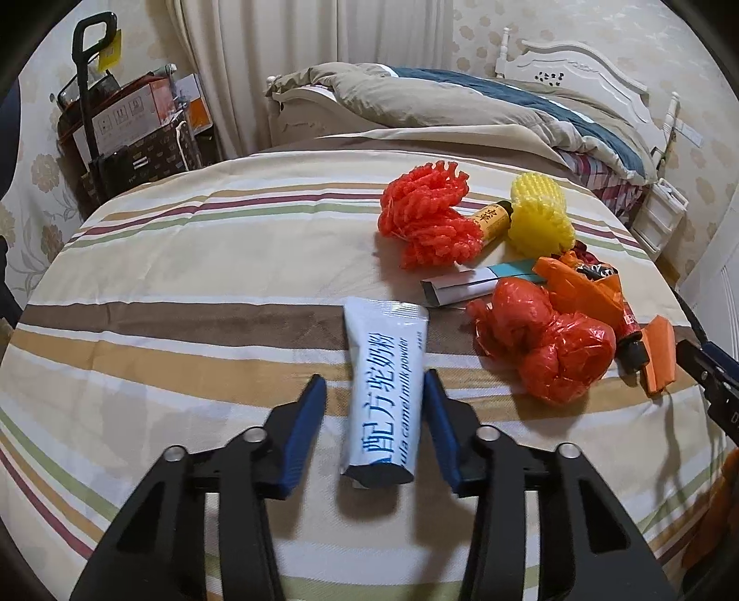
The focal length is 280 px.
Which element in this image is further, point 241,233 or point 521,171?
point 521,171

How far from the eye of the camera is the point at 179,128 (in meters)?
0.724

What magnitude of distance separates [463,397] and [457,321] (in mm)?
44

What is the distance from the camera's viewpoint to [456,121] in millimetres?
374

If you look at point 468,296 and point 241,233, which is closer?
point 468,296

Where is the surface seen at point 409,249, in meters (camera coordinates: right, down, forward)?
(0.023, -0.035, 0.161)

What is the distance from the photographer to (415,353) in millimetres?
120

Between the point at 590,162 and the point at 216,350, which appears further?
the point at 590,162

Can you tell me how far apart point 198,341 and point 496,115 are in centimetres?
51.2

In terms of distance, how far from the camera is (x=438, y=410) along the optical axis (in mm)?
93

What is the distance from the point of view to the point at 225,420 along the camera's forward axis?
11.2 cm

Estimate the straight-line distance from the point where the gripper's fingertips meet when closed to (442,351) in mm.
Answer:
39

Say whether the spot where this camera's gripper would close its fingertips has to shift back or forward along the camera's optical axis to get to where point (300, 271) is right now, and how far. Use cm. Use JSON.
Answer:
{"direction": "forward", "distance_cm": 4.1}

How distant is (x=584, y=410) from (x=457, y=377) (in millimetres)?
78

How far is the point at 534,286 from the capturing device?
12.8 cm

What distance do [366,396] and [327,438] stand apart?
2.9 cm

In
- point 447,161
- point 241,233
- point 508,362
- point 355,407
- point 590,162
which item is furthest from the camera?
point 590,162

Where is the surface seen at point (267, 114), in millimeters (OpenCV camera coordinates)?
(-631, -1198, 1345)

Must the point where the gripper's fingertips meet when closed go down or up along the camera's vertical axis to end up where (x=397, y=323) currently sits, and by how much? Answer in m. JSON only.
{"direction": "up", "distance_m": 0.029}

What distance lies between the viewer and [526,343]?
0.118 metres

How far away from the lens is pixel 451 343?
14.1 centimetres

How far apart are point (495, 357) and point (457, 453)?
0.248 ft

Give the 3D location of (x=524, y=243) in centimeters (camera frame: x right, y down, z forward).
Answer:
(10.9, -4.7, 17.5)

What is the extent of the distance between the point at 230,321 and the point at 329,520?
0.380 ft

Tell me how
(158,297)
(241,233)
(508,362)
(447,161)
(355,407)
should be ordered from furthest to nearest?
1. (447,161)
2. (241,233)
3. (158,297)
4. (508,362)
5. (355,407)

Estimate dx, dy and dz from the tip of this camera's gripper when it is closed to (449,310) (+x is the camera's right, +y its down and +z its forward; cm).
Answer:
(4.4, -3.5, 2.3)

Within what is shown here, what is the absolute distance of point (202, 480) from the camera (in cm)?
6.0
